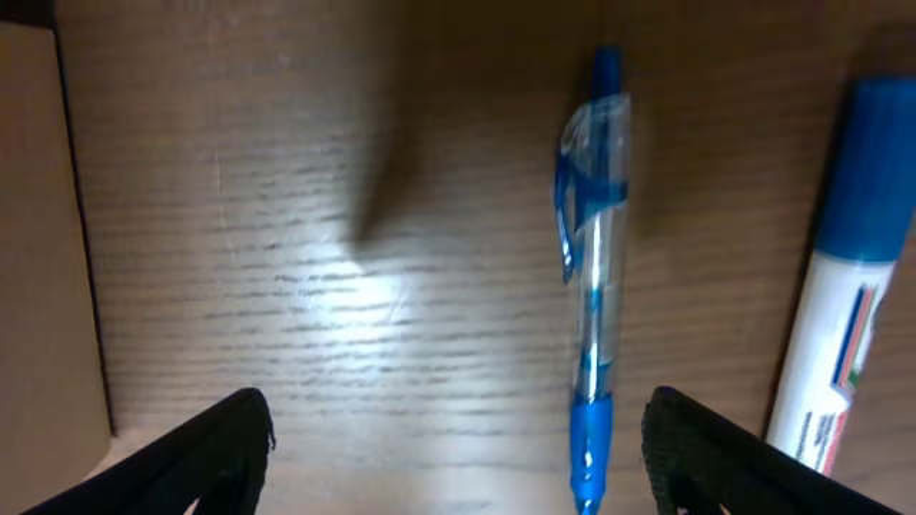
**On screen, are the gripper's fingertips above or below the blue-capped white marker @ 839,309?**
Below.

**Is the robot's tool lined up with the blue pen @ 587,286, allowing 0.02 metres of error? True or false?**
False.

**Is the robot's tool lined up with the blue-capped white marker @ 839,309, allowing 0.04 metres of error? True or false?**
False.

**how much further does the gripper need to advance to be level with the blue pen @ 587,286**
Approximately 3.2 centimetres.

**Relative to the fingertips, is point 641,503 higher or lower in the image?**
Lower.

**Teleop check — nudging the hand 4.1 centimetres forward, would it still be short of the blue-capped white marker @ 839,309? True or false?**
False.

